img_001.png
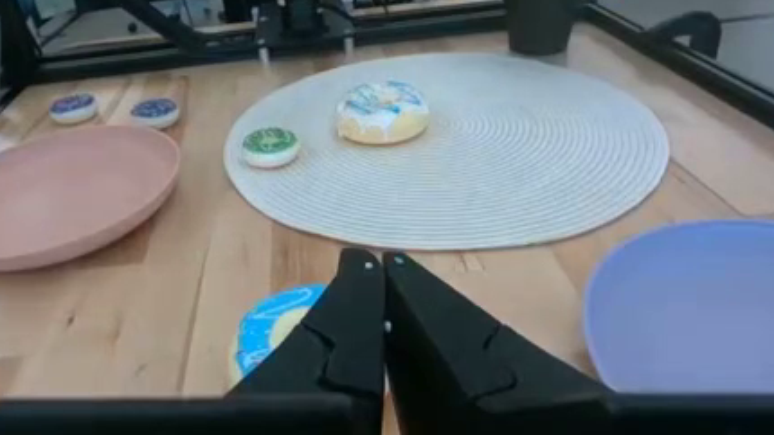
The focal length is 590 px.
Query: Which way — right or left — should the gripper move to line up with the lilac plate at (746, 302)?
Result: right
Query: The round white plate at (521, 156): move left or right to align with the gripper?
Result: left
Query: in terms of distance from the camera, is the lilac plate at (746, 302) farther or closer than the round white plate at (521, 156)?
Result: closer
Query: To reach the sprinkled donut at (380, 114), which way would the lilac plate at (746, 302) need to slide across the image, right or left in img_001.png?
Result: left
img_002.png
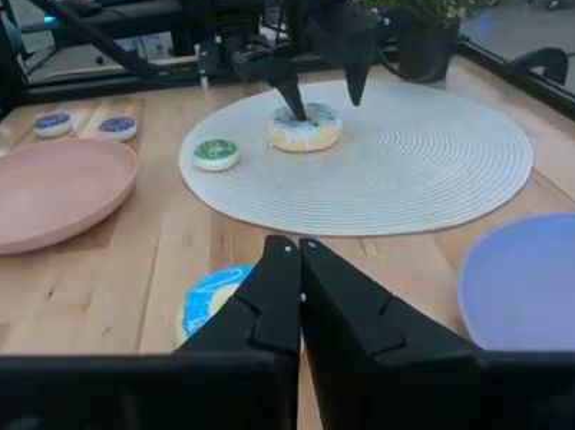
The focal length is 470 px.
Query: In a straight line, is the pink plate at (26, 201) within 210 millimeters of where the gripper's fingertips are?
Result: no
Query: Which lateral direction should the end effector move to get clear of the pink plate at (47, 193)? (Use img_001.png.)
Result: right
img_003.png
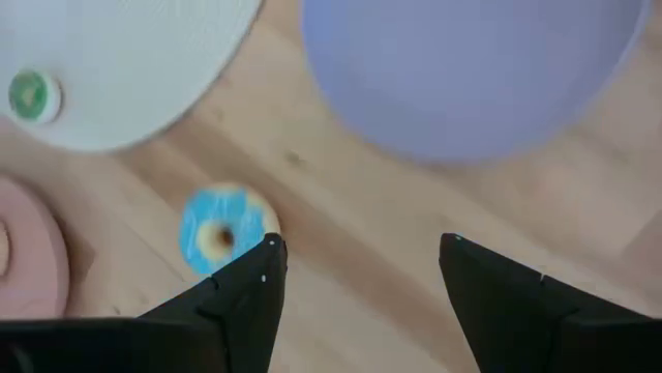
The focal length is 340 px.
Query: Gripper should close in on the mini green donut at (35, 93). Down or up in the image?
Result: up
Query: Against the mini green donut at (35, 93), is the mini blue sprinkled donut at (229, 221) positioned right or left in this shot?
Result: right
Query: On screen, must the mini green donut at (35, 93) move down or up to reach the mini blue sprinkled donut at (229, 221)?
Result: down
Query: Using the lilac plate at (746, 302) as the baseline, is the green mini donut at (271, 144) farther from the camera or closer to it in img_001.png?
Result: farther
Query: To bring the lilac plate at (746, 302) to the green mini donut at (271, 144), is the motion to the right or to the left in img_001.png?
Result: left
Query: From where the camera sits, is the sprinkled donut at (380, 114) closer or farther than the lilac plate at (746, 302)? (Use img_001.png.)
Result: farther
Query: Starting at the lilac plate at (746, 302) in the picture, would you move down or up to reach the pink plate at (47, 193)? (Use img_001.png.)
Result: up
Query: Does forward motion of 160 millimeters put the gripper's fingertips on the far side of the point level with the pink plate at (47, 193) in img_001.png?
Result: no
